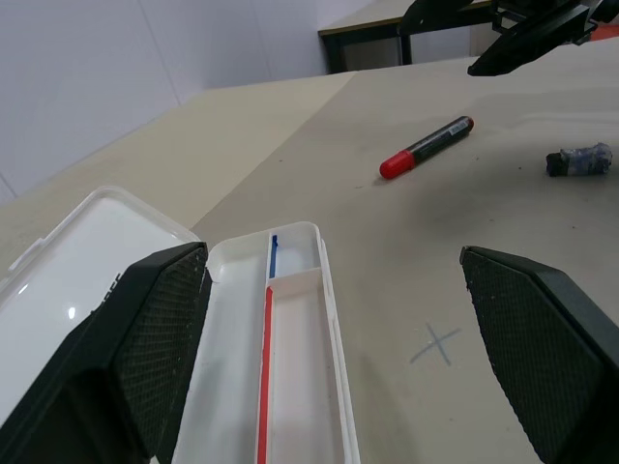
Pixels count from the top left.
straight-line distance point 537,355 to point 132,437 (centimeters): 7.4
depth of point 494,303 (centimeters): 8.8
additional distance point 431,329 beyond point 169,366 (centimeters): 12.9
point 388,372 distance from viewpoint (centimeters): 18.7
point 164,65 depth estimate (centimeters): 80.6
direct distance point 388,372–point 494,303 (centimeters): 11.3
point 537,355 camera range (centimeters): 7.1
